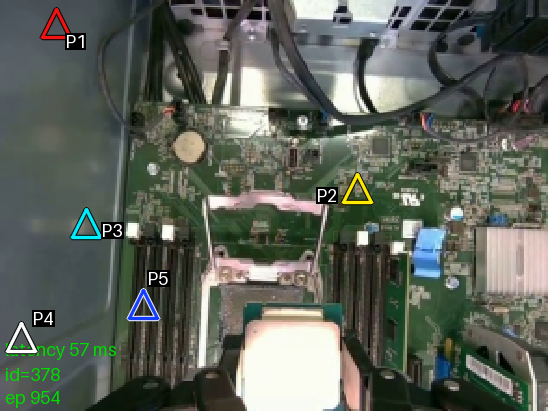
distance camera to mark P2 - 0.219 m
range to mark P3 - 0.176 m
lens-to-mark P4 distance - 0.132 m
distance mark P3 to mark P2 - 0.159 m
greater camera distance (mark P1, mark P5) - mark P5
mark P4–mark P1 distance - 0.129 m
